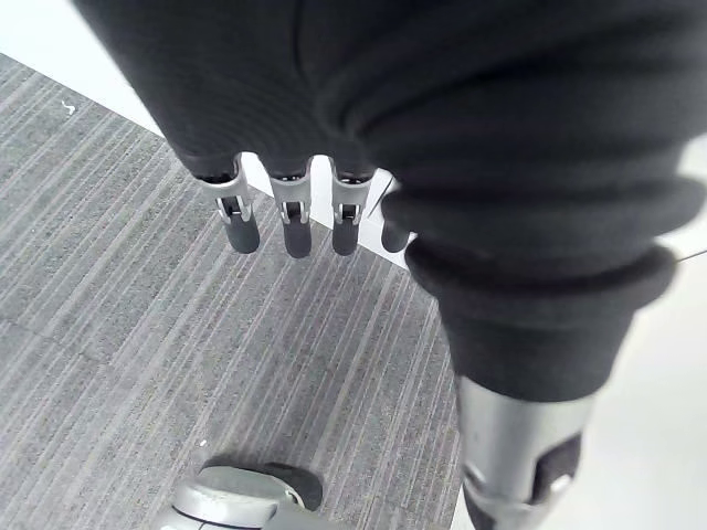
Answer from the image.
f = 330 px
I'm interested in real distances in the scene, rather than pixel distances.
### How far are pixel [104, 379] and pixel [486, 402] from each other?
Approximately 57 centimeters.

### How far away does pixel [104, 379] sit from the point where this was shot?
Approximately 47 centimeters.

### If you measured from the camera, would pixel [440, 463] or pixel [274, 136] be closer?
Pixel [274, 136].

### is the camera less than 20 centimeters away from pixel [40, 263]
No.

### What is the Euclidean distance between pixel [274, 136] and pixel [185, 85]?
Approximately 2 centimeters.

